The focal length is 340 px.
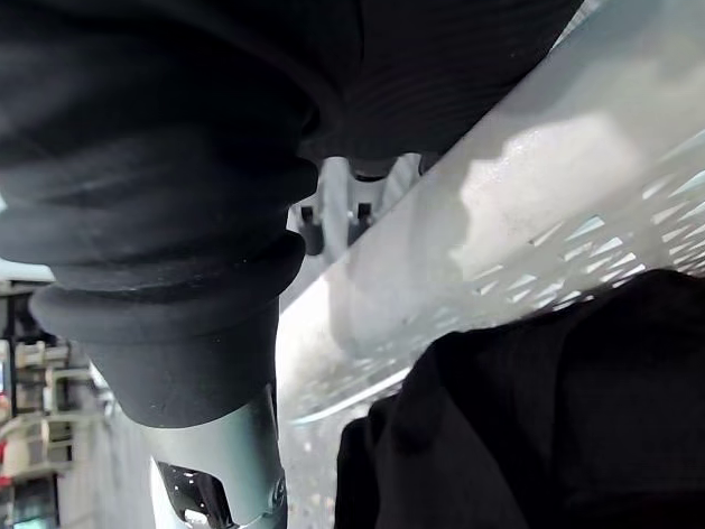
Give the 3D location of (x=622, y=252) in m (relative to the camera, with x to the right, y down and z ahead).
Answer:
(0.069, -0.003, 0.089)

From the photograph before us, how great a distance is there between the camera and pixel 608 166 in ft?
0.240

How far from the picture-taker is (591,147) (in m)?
0.074

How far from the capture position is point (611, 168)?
0.073 meters

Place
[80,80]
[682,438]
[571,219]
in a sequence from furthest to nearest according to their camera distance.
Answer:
[571,219]
[682,438]
[80,80]

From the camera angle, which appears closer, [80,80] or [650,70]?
[80,80]

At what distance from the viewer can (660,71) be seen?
6.4 centimetres

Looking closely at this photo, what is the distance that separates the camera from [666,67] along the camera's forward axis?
0.209 ft

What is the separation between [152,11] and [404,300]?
0.107 metres

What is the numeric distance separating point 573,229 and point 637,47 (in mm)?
38

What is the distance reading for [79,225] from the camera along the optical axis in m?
0.043

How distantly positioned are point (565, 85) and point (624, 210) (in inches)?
1.22

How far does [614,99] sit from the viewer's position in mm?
69

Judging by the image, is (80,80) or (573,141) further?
(573,141)

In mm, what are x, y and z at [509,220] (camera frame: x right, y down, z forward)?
(41, -12, 91)

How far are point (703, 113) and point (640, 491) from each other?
73mm

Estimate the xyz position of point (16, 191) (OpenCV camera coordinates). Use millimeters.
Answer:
(-40, -9, 40)

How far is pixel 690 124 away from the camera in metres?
0.066

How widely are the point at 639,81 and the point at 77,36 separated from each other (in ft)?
0.294

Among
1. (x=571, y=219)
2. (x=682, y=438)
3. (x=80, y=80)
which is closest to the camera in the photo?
(x=80, y=80)

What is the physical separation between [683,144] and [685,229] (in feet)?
0.083

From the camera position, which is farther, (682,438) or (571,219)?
(571,219)

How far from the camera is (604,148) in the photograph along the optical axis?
2.86 inches
